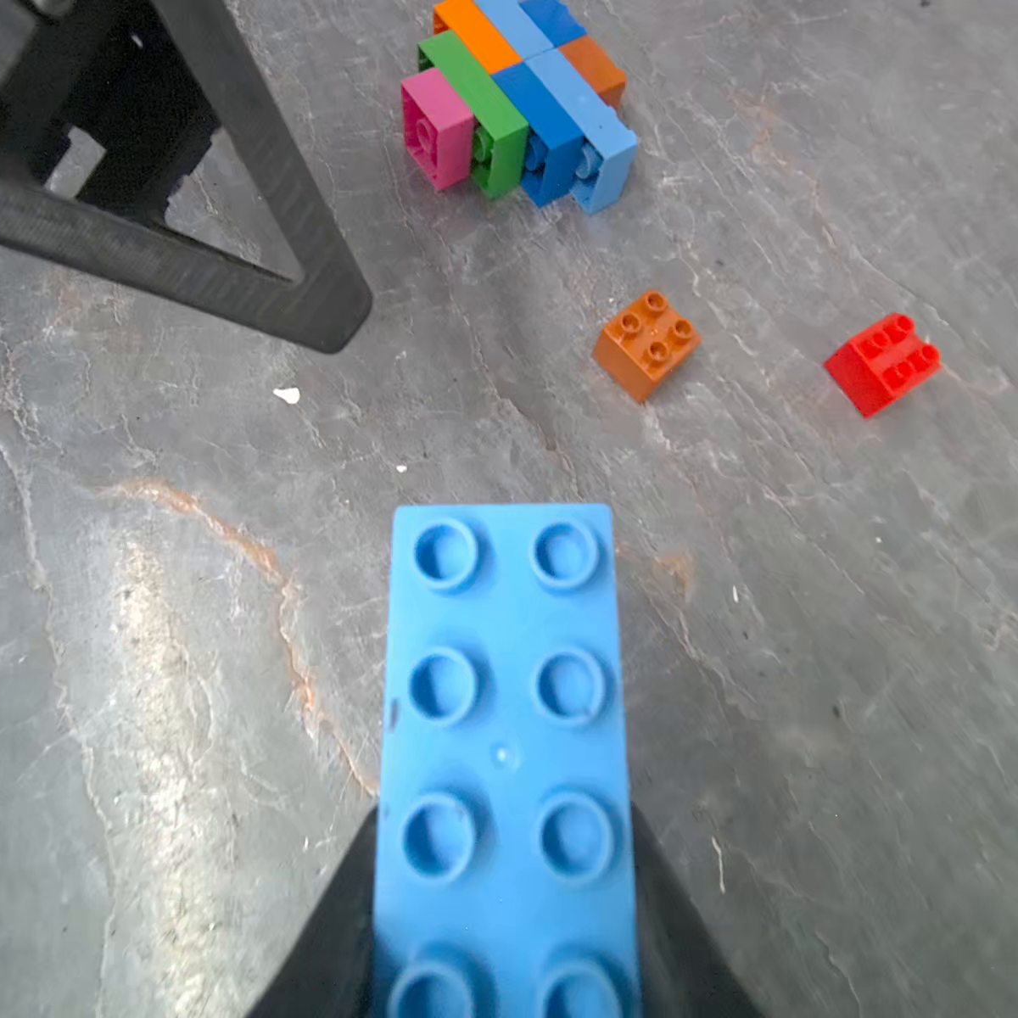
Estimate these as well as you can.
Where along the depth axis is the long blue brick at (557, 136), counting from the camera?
0.254m

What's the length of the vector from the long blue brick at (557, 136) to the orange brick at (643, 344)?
0.098m

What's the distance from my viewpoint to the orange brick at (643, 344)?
0.241m

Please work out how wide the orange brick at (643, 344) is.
0.037m

